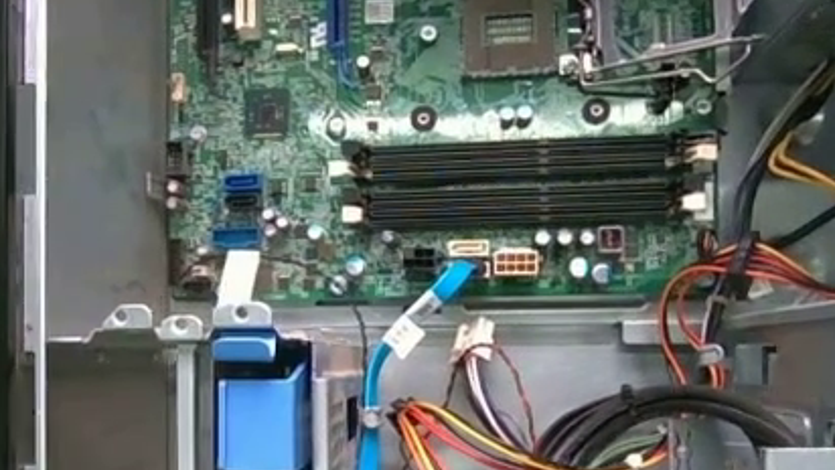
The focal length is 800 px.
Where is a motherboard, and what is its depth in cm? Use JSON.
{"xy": [450, 49], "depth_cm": 35.7}
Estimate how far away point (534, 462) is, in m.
0.29
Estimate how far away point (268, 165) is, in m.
0.37
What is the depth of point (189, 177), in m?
0.37
